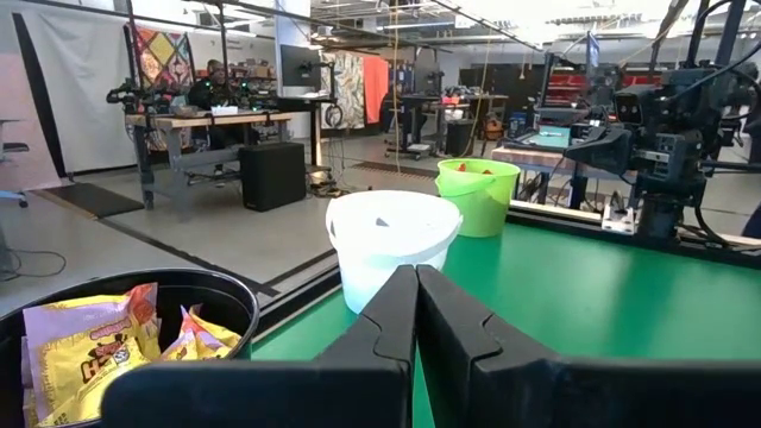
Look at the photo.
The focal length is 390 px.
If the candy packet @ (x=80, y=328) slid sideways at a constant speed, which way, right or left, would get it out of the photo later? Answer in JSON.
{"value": "right"}
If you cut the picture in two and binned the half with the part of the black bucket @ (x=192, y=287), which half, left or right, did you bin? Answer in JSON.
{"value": "left"}
